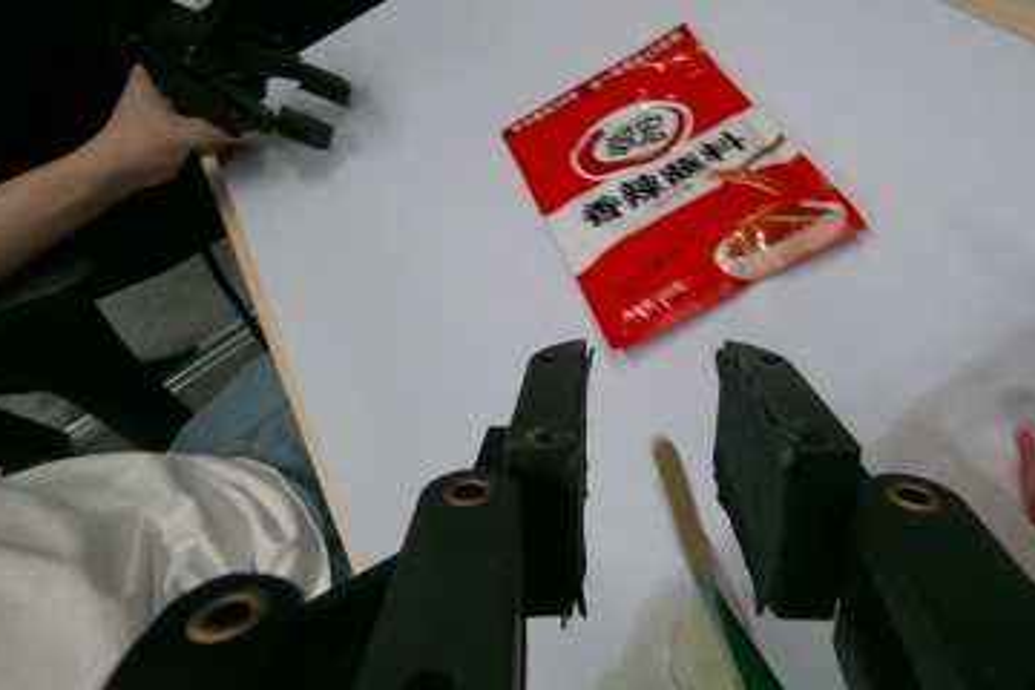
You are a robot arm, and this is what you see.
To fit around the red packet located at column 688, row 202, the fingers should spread 15.8 cm.
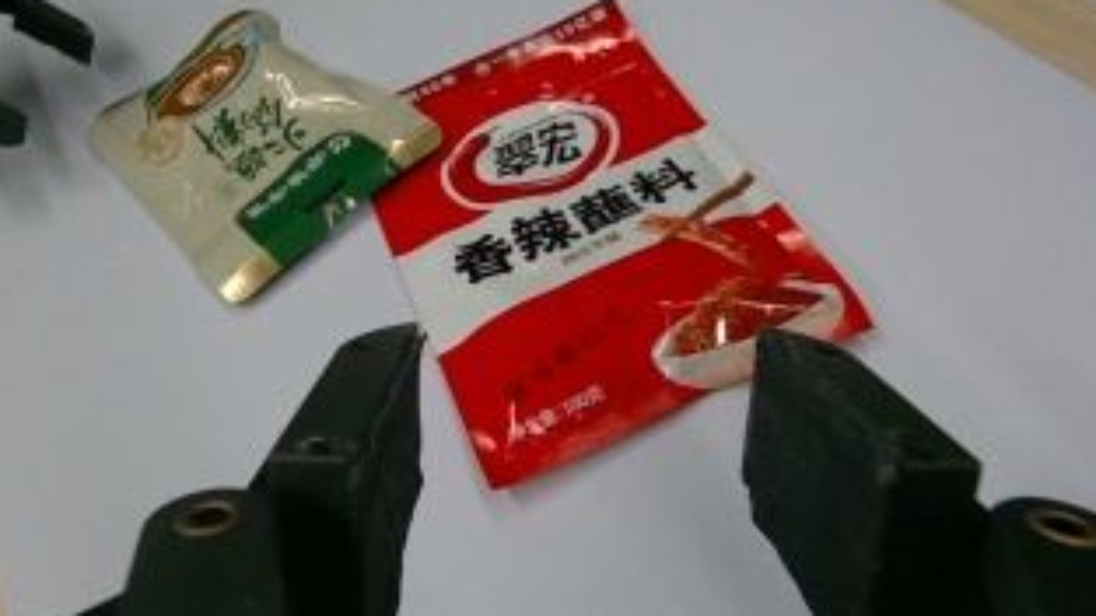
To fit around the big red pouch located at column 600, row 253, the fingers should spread 15.6 cm.
